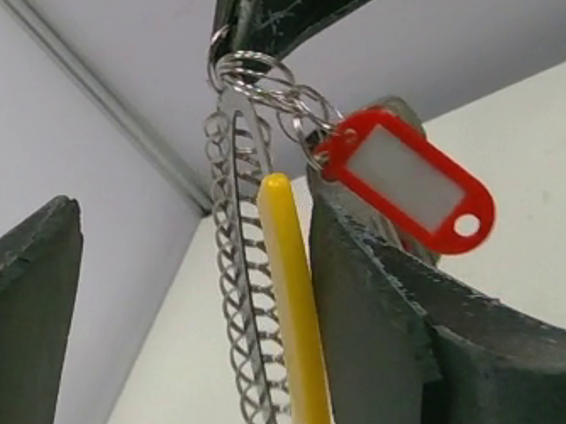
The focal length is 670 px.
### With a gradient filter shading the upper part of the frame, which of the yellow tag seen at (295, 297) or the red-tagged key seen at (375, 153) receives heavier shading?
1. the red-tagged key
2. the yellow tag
1

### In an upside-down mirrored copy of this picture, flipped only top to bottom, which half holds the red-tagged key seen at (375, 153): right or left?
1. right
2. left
1

